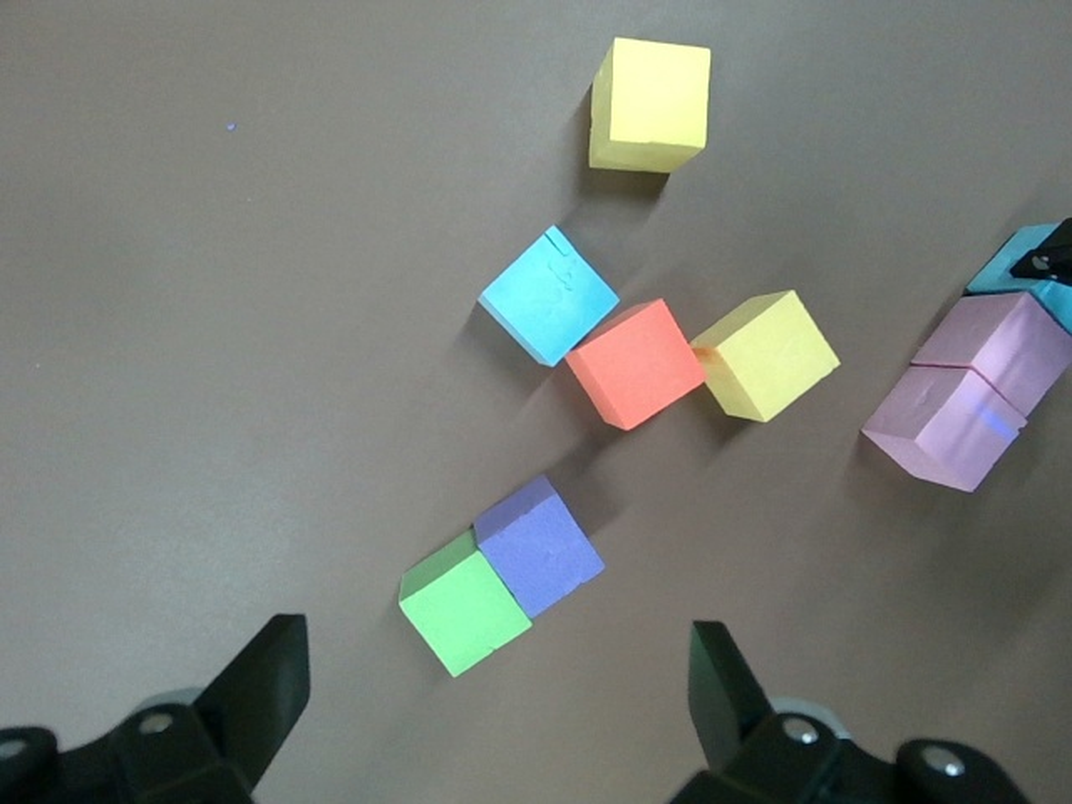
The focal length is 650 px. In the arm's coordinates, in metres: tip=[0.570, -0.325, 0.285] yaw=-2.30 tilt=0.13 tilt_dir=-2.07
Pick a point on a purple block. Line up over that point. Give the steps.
Purple block: pixel (530, 540)
Where the gripper would land: (475, 475)
Error right in the picture ≈ 0.031 m
Error up in the picture ≈ -0.032 m
Picture right, in the arm's axes = (cos(yaw), sin(yaw)) = (cos(-2.30), sin(-2.30)) = (-0.666, -0.746)
Picture up, in the arm's axes = (-sin(yaw), cos(yaw)) = (0.746, -0.666)
Move = error right × picture right + error up × picture up = 0.031 × (-0.666, -0.746) + (-0.032) × (0.746, -0.666) = (-0.045, -0.002) m
Target = tip + move = (0.570, -0.325) + (-0.045, -0.002) = (0.525, -0.327) m
Distance to move = √((-0.045)² + (-0.002)²) = 0.045 m
Lined up before the move (within 0.02 m)? 0.045 ≥ 0.02, so no
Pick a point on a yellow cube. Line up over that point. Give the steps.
Yellow cube: pixel (764, 352)
Where the gripper would land: (475, 475)
Error right in the picture ≈ 0.184 m
Error up in the picture ≈ 0.080 m
Picture right, in the arm's axes = (cos(yaw), sin(yaw)) = (cos(-2.30), sin(-2.30)) = (-0.666, -0.746)
Picture up, in the arm's axes = (-sin(yaw), cos(yaw)) = (0.746, -0.666)
Move = error right × picture right + error up × picture up = 0.184 × (-0.666, -0.746) + 0.080 × (0.746, -0.666) = (-0.063, -0.191) m
Target = tip + move = (0.570, -0.325) + (-0.063, -0.191) = (0.507, -0.516) m
Distance to move = √((-0.063)² + (-0.191)²) = 0.201 m
Lined up before the move (within 0.02 m)? 0.201 ≥ 0.02, so no
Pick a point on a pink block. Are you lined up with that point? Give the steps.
Pink block: pixel (1002, 335)
Where the gripper would land: (475, 475)
Error right in the picture ≈ 0.355 m
Error up in the picture ≈ 0.088 m
Picture right, in the arm's axes = (cos(yaw), sin(yaw)) = (cos(-2.30), sin(-2.30)) = (-0.666, -0.746)
Picture up, in the arm's axes = (-sin(yaw), cos(yaw)) = (0.746, -0.666)
Move = error right × picture right + error up × picture up = 0.355 × (-0.666, -0.746) + 0.088 × (0.746, -0.666) = (-0.171, -0.323) m
Target = tip + move = (0.570, -0.325) + (-0.171, -0.323) = (0.399, -0.648) m
Distance to move = √((-0.171)² + (-0.323)²) = 0.365 m
Lined up (within 0.02 m)? 0.365 ≥ 0.02, so no
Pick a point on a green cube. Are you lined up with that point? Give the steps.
Green cube: pixel (456, 602)
Where the gripper would land: (475, 475)
Error right in the picture ≈ -0.015 m
Error up in the picture ≈ -0.069 m
Picture right, in the arm's axes = (cos(yaw), sin(yaw)) = (cos(-2.30), sin(-2.30)) = (-0.666, -0.746)
Picture up, in the arm's axes = (-sin(yaw), cos(yaw)) = (0.746, -0.666)
Move = error right × picture right + error up × picture up = -0.015 × (-0.666, -0.746) + (-0.069) × (0.746, -0.666) = (-0.041, 0.057) m
Target = tip + move = (0.570, -0.325) + (-0.041, 0.057) = (0.529, -0.268) m
Distance to move = √((-0.041)² + 0.057²) = 0.070 m
Lined up (within 0.02 m)? 0.070 ≥ 0.02, so no
